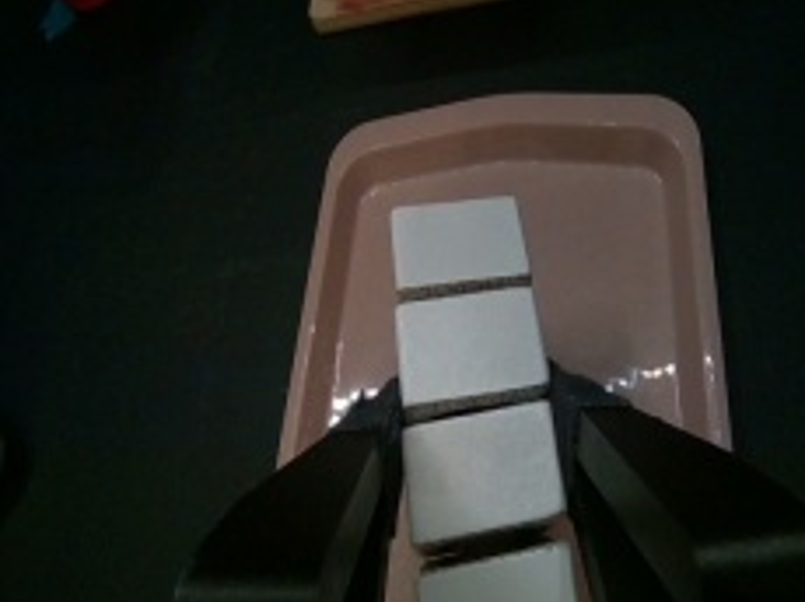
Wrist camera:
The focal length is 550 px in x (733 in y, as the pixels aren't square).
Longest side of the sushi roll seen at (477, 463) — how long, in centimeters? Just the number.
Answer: 3.4
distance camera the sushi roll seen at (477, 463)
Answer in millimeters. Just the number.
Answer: 122
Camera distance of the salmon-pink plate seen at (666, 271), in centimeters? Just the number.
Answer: 19.9
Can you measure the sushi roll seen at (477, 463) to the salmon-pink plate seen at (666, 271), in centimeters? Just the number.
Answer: 11.3
